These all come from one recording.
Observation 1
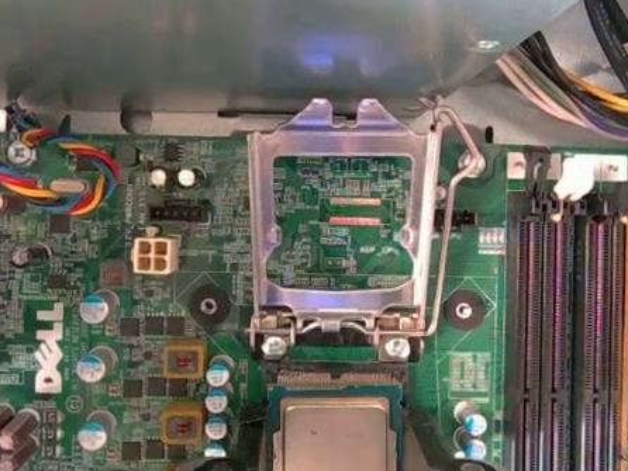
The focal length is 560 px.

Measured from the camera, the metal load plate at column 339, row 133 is 13.7 cm away.
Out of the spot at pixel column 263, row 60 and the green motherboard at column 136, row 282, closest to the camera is the spot at pixel column 263, row 60.
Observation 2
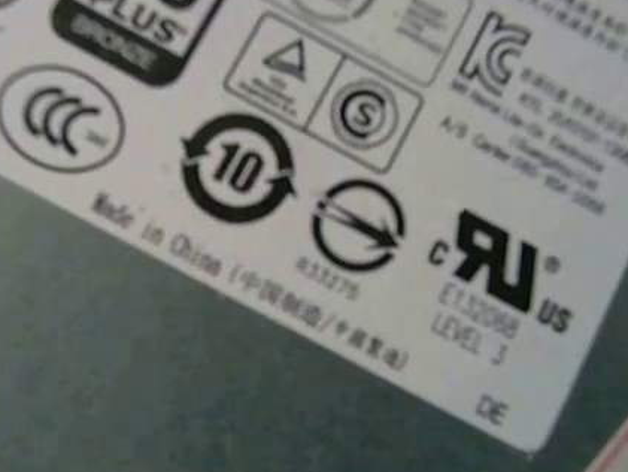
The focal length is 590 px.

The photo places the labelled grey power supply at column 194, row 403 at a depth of 3.5 cm.
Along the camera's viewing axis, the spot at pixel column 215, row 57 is 3.8 cm out.
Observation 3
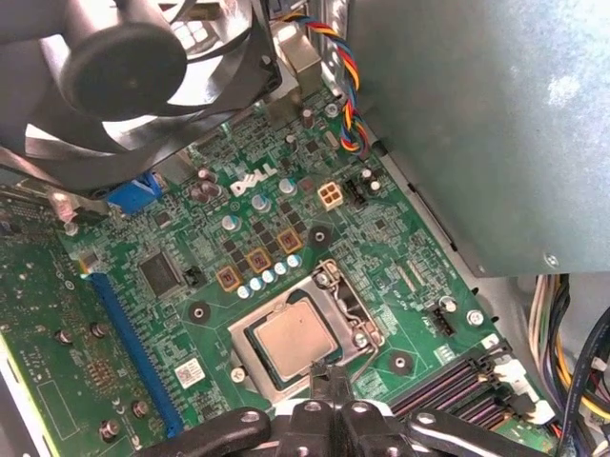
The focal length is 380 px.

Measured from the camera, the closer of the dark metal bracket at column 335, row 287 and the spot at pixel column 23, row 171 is the spot at pixel column 23, row 171.
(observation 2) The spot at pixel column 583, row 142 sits 4.0 cm from the camera.
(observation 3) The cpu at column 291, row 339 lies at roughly 18.7 cm from the camera.
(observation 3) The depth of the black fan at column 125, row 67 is 10.6 cm.
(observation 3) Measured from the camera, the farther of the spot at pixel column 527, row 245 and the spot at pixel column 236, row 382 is the spot at pixel column 236, row 382.
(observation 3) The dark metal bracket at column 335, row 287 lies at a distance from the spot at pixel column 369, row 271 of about 1.9 cm.
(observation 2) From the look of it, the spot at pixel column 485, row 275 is 3.8 cm from the camera.
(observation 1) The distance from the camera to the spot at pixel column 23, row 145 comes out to 15.8 cm.
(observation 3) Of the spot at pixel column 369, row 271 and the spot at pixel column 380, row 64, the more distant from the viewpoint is the spot at pixel column 369, row 271.
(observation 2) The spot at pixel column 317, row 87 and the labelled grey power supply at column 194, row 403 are 2.1 cm apart.
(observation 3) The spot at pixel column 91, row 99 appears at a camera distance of 10.9 cm.
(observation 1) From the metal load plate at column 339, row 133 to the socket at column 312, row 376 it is 6.7 cm.
